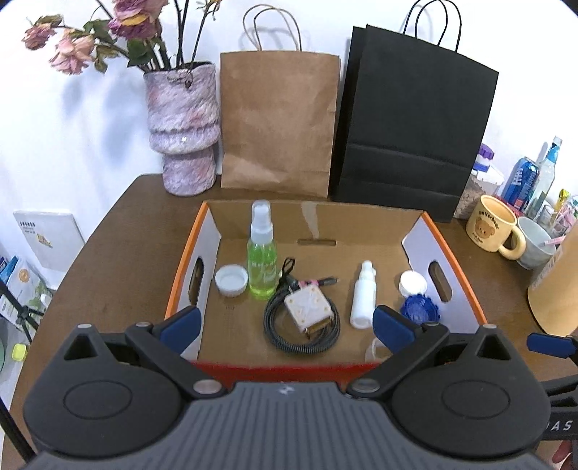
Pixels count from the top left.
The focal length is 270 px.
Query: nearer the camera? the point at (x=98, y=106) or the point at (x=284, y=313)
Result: point at (x=284, y=313)
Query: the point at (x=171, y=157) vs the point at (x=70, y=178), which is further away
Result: point at (x=70, y=178)
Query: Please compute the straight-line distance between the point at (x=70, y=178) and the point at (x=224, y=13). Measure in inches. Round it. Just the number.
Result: 24
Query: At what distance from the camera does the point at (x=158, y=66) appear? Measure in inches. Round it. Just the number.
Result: 13
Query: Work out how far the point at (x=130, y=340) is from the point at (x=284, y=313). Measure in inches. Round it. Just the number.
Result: 10
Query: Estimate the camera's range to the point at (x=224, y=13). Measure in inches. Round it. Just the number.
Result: 14
